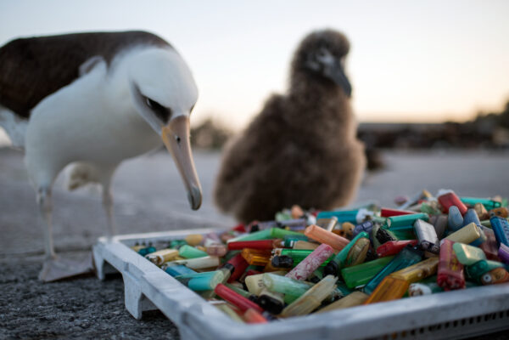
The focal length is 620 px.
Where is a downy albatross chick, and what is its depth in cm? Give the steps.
Position in the image: (298, 140)
Edge pixels: (250, 220), (349, 45)
Size in the image = √((349 - 250)² + (220 - 45)²) = 201 px
Physical size ≈ 45.0 cm
Distance = focal length · physical size / size in the image = 620 · 45.0 / 201 = 138.8 cm
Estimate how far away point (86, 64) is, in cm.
108.1
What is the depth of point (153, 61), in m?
0.968
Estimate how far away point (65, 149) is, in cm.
109.6
